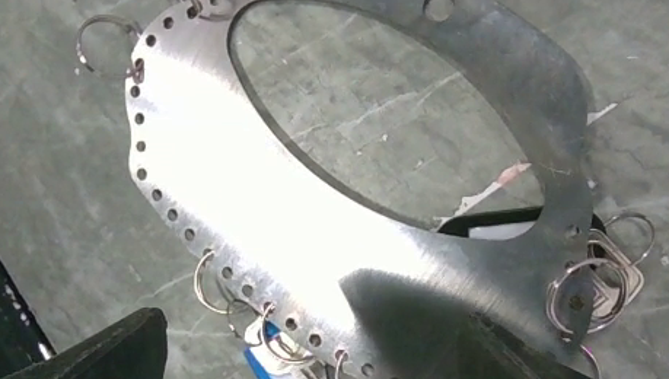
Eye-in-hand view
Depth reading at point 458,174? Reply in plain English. The depth of point 458,174 is 18.9 cm.
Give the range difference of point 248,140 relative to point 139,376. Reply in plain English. Along the optical axis, point 248,140 is offset behind point 139,376 by 8.4 cm.
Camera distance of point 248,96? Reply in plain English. Judging by eye, point 248,96 is 21.1 cm from the camera.
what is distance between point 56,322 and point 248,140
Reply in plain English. The Euclidean distance from point 56,322 to point 248,140 measures 11.6 cm.
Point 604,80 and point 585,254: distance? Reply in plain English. The distance separating point 604,80 and point 585,254 is roughly 4.8 cm.
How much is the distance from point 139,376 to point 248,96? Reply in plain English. Straight-line distance, point 139,376 to point 248,96: 10.9 cm.
